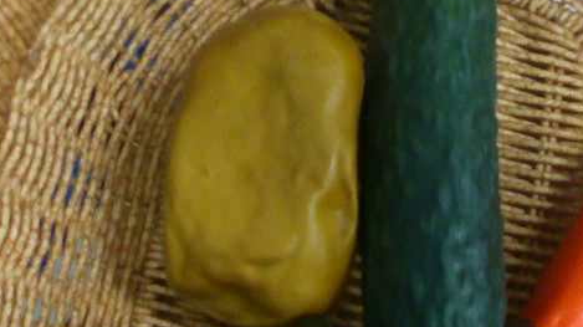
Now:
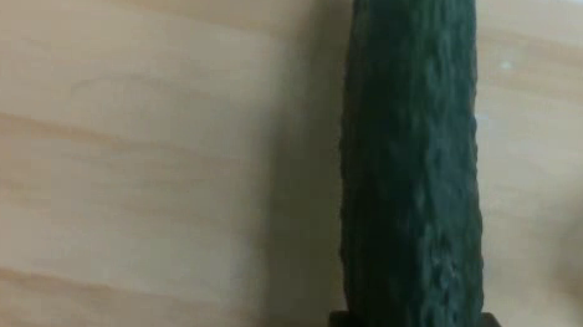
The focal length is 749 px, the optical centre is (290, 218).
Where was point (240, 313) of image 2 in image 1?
out of view
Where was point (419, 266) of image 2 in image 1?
moved
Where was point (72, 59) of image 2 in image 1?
out of view
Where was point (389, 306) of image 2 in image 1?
moved
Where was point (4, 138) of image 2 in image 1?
out of view
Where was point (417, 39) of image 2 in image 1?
moved
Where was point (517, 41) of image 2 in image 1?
out of view
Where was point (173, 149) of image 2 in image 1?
out of view
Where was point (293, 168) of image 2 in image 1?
out of view
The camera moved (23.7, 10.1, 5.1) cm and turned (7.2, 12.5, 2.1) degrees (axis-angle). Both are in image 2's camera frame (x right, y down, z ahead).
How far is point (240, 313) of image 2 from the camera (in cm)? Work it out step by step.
In image 1: out of view, so can't triangulate
Estimated depth ≈ 22.2 cm
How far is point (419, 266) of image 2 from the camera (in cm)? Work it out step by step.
In image 1: it moved, so can't triangulate
Estimated depth ≈ 15.3 cm
